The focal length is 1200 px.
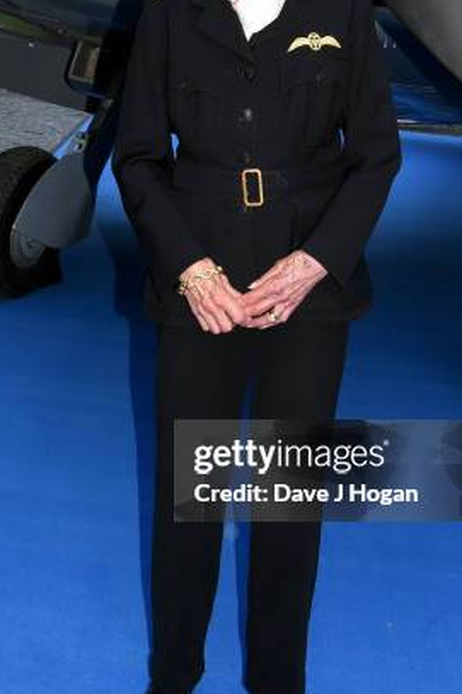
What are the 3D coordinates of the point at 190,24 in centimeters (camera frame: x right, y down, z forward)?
(-7, -52, 193)

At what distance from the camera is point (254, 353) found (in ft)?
6.72

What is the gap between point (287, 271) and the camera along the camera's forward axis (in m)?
1.91

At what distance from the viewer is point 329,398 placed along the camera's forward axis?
2.02 metres

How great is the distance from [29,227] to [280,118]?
2505mm

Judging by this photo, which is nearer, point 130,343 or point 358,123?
point 358,123

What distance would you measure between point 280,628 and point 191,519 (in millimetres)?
244

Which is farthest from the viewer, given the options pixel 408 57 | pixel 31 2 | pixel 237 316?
pixel 31 2

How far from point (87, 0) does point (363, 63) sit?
282cm

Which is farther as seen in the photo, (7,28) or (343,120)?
(7,28)

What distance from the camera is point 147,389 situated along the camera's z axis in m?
3.85

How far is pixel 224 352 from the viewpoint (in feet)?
6.58

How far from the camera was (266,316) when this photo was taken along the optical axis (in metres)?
1.94

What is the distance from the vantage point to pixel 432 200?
296 inches

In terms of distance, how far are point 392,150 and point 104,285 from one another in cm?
315

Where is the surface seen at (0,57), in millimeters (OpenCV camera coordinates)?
(-1058, -1332, 5498)

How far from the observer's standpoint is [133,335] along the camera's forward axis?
4.39 metres

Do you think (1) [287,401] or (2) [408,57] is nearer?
(1) [287,401]

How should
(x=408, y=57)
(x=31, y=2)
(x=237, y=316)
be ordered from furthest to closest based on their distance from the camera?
(x=31, y=2)
(x=408, y=57)
(x=237, y=316)

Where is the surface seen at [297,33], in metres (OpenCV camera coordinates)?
(0.11, -0.50, 1.90)

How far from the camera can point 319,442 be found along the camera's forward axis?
2123 mm

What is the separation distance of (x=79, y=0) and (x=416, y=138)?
19.8 ft

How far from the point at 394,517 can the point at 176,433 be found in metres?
1.21
